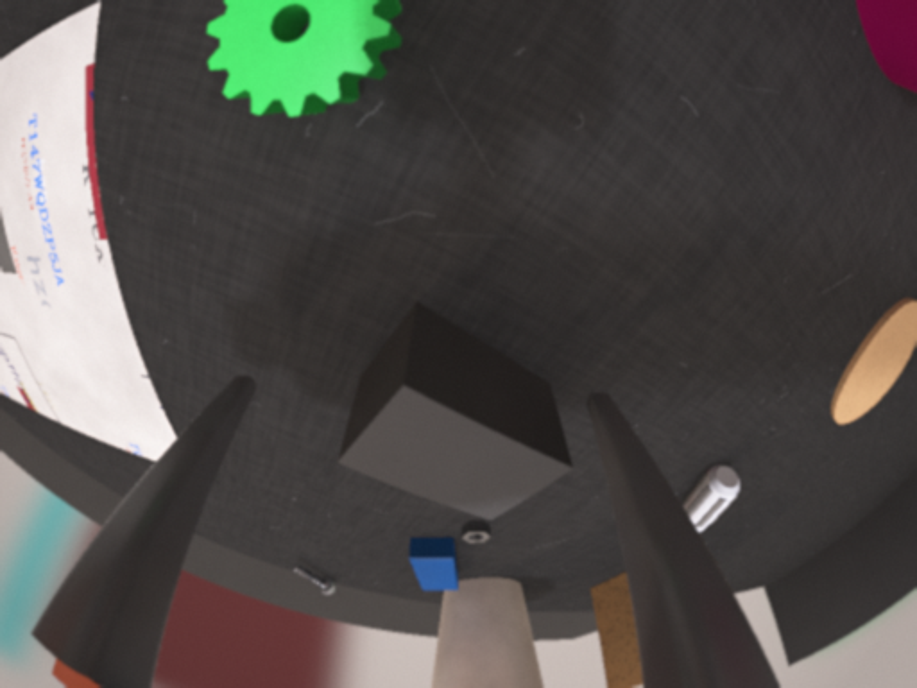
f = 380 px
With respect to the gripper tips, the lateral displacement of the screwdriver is 5 inches to the right.
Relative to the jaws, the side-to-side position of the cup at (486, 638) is 1 inch to the right.
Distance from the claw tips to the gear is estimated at 3 inches.
